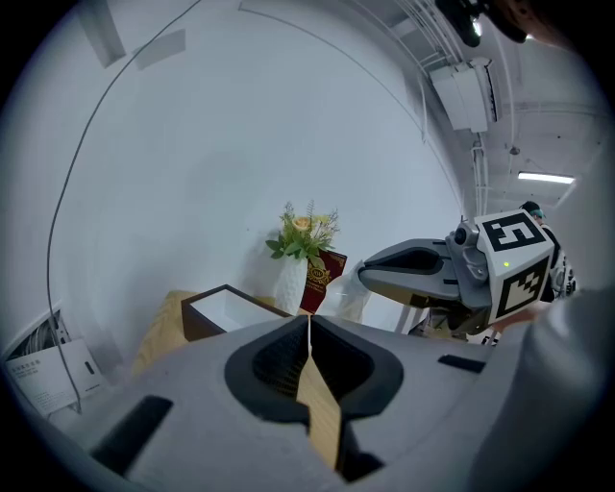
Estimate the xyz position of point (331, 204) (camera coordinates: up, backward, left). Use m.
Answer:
(0.162, -0.553, -0.091)

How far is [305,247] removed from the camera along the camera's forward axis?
0.345 meters

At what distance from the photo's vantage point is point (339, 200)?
57.0cm

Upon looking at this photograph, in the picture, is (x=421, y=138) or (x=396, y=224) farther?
(x=421, y=138)

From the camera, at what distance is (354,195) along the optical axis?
0.603 metres

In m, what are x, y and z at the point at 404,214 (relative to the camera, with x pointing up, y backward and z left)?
(0.199, -0.837, -0.629)

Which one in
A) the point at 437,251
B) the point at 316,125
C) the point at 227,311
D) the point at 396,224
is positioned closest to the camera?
the point at 437,251

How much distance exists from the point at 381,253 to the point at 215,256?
43.4cm

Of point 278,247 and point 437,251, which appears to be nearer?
point 437,251

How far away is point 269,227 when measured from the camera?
1.505 ft

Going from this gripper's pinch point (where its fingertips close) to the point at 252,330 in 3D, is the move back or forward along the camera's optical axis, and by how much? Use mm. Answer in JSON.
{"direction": "back", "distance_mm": 32}

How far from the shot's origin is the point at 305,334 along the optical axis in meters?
0.095

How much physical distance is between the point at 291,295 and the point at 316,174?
0.423m

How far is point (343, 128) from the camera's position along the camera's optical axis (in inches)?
20.58

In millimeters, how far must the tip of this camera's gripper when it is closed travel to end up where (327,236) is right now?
256

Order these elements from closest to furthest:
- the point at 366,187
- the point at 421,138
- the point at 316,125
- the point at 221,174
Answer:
the point at 221,174, the point at 316,125, the point at 366,187, the point at 421,138

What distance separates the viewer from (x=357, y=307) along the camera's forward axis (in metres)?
0.158

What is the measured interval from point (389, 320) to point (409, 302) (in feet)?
3.915

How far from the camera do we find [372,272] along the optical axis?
0.479ft

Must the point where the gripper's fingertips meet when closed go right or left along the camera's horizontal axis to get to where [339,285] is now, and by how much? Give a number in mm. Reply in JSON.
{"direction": "right", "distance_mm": 28}

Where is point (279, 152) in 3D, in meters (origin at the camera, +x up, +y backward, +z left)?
(0.307, -0.425, 0.094)

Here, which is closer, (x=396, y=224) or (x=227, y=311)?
(x=227, y=311)

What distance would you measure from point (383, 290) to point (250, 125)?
55.0 centimetres

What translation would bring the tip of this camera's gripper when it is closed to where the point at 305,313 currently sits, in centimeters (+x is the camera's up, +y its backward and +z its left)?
(-17.7, -35.0, 1.7)

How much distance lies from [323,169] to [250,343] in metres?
0.570

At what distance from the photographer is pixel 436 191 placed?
114.5 cm

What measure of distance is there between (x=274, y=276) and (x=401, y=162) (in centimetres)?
98.8
